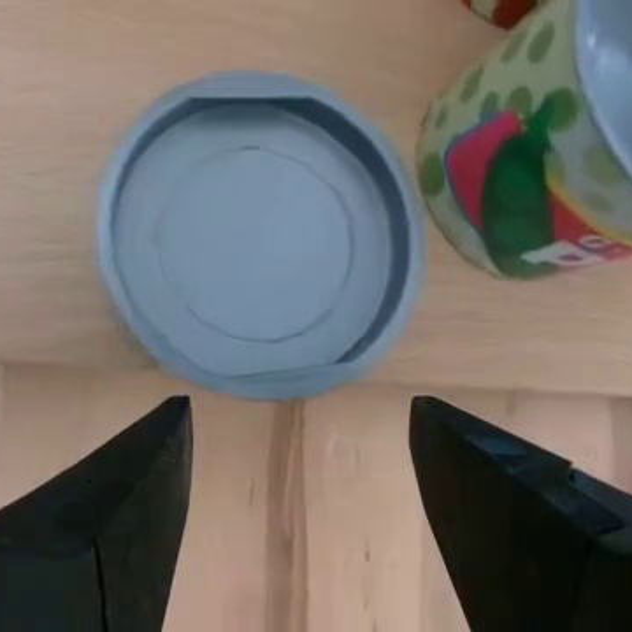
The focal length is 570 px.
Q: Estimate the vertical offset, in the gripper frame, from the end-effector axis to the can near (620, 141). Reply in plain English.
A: The up/down move of the end effector in its own frame that lines it up with the can near (620, 141) is 0.050 m up.
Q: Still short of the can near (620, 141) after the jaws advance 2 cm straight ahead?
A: no
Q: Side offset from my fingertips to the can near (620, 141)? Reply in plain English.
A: Centering the tool tip on the can near (620, 141) calls for a sideways translation of 0.053 m to the right.
